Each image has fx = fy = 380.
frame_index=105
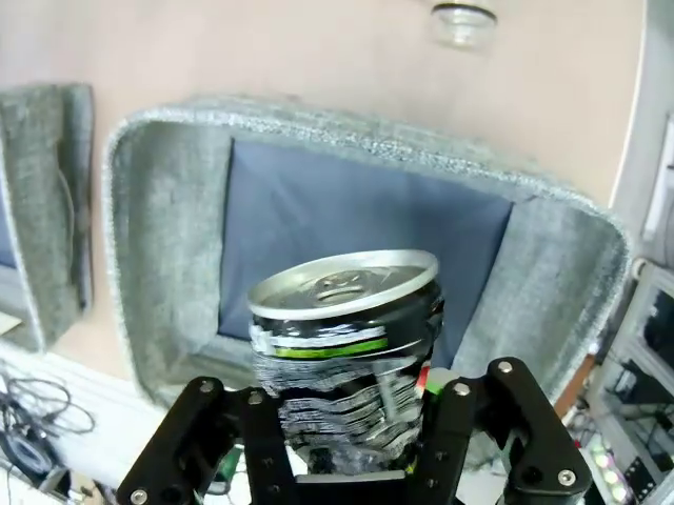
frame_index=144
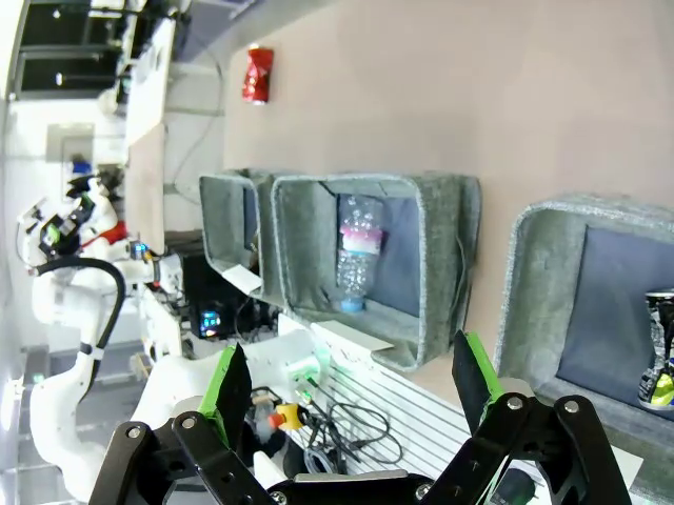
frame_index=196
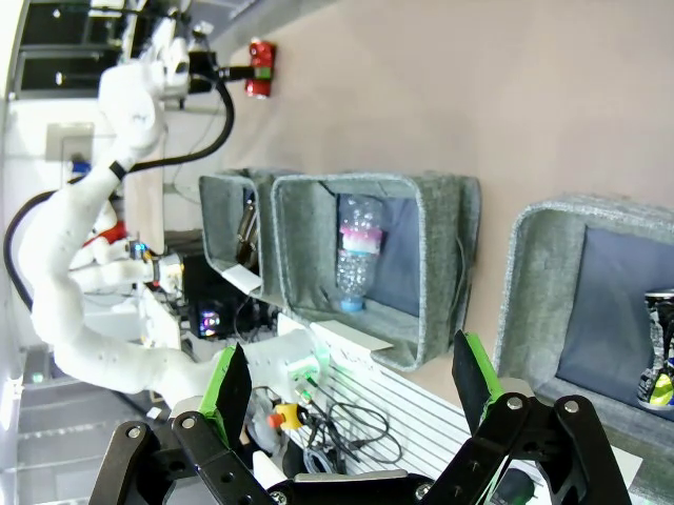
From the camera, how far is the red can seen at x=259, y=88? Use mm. roughly 748 mm
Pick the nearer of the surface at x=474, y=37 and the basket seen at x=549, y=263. the basket seen at x=549, y=263
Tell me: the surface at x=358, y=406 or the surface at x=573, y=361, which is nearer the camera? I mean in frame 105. the surface at x=358, y=406
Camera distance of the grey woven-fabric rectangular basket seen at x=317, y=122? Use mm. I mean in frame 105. roughly 168 mm
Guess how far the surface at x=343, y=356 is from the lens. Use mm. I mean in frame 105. roughly 98 mm
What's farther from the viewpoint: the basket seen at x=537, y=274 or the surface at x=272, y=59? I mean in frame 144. the surface at x=272, y=59
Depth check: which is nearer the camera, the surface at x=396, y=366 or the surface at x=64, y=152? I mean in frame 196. the surface at x=396, y=366
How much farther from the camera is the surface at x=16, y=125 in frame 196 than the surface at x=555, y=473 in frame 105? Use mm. 3511 mm
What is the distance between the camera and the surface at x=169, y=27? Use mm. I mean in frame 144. roughly 1405 mm
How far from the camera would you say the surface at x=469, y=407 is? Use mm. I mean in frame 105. roughly 96 mm
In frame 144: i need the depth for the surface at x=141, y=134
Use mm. roughly 1770 mm
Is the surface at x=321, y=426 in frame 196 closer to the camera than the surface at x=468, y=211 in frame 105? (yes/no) no
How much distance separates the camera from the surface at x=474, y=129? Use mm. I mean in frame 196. roughly 416 mm
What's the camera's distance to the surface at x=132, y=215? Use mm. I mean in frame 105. roughly 204 mm
